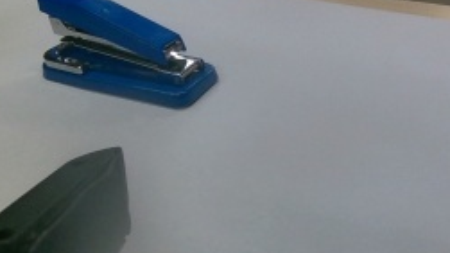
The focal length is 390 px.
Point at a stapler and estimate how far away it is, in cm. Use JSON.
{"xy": [117, 56], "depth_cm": 27.4}
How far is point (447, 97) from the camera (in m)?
0.26
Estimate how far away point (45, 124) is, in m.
0.25
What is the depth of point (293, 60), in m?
0.31
